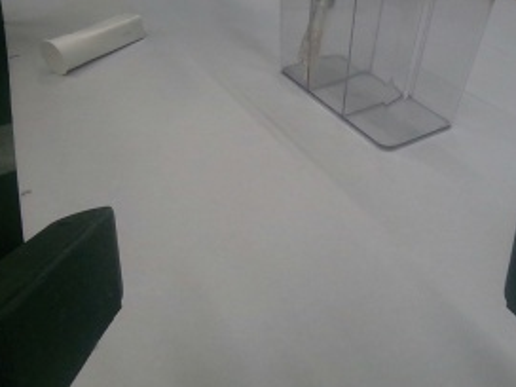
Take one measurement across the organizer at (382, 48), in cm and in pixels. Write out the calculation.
Real span: about 13.3 cm
Edges: (281, 58), (475, 58)
Apparent span = 475 - 281 = 194 px
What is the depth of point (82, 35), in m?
0.326
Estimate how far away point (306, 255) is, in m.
0.188
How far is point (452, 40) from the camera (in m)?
0.212
